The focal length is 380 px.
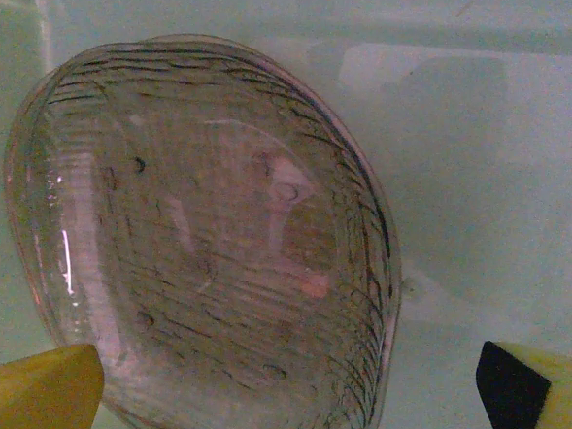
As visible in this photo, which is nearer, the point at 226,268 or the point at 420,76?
the point at 420,76

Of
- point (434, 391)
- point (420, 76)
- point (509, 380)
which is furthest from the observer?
point (434, 391)

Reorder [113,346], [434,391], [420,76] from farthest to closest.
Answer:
[113,346], [434,391], [420,76]

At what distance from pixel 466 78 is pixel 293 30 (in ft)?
0.17

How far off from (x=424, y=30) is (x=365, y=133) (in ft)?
0.10

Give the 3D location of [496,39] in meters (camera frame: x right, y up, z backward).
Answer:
(0.055, 0.046, -0.100)

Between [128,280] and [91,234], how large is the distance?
0.02m

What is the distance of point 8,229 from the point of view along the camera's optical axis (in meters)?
0.15

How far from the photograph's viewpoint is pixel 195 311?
150 millimetres

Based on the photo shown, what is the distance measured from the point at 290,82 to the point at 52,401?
0.10 metres

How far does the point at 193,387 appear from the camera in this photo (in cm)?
15.6

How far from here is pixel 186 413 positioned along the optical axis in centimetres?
15.7

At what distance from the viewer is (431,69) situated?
10.6 cm

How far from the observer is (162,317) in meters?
0.15

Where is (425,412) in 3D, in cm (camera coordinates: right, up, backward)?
(4.9, -6.9, -13.2)

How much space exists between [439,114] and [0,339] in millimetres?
190

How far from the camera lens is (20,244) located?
0.16m

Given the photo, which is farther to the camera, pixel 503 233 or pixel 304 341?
pixel 304 341

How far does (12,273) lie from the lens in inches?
6.18

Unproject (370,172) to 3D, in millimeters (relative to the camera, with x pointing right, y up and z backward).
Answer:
(26, 13, -117)

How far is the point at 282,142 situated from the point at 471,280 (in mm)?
73

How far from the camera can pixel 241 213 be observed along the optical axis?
0.13 meters

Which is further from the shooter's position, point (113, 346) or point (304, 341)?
point (113, 346)
